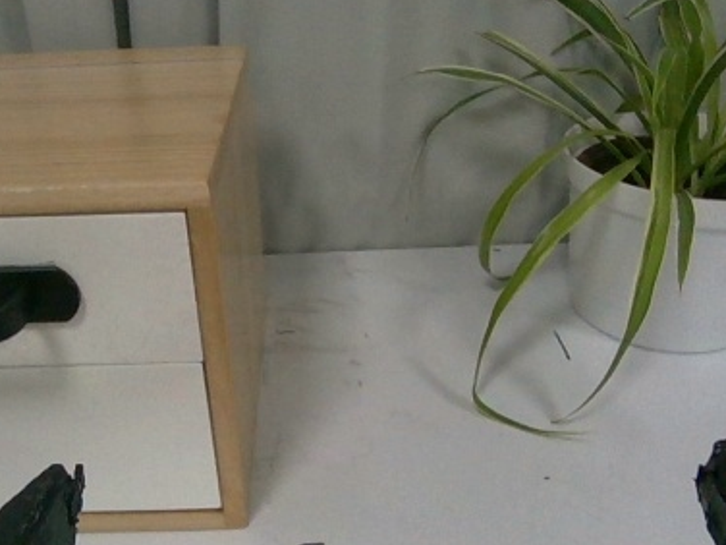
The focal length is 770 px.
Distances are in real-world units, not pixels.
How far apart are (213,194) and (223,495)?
182 millimetres

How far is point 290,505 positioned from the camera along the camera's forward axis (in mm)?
455

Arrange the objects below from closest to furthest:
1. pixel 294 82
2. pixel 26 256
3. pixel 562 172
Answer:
pixel 26 256 → pixel 294 82 → pixel 562 172

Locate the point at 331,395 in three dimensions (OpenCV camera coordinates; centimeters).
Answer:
(-2.3, 8.8, 55.1)

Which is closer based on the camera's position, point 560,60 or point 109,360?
point 109,360

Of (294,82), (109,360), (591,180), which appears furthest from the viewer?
(294,82)

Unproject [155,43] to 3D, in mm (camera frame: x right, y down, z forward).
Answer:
(-164, -181, 600)

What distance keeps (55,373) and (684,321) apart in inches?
17.36

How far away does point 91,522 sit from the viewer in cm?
42.7

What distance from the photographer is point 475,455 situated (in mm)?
500

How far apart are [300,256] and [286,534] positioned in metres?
0.342

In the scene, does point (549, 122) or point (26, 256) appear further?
point (549, 122)

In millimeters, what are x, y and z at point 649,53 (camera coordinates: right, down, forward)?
(231, -178, 649)

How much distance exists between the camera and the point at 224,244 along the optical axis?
0.374 metres

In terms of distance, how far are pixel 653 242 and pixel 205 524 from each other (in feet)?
1.059

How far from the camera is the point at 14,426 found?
38.5 centimetres

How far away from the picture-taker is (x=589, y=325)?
0.635 meters

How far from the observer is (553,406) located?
544 mm

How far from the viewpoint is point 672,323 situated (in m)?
0.584

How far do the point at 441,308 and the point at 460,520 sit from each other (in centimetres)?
23.7

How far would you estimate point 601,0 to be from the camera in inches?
24.79

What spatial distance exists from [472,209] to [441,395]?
0.232m

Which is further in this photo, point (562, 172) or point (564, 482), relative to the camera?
point (562, 172)
